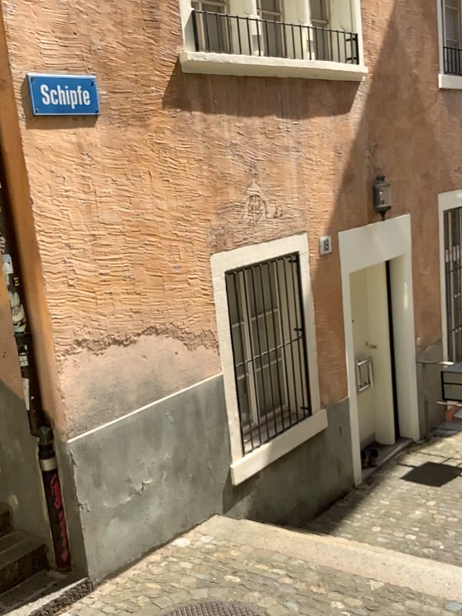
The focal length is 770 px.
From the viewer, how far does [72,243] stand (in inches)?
174

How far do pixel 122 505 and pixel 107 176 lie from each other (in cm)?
206

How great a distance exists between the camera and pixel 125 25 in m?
4.74

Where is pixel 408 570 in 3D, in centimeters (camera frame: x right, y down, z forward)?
(105, 154, 449)

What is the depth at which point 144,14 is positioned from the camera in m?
4.86

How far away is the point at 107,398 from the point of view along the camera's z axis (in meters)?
4.70

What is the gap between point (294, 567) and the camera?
4647mm

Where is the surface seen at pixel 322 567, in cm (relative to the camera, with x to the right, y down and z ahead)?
(56, 157, 462)

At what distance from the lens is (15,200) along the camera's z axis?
4167 millimetres

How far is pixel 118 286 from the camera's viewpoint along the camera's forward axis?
4745 mm

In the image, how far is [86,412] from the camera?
455 cm

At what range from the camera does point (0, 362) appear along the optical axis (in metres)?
4.55

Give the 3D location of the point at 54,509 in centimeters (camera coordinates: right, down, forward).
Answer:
(-106, 121, 451)
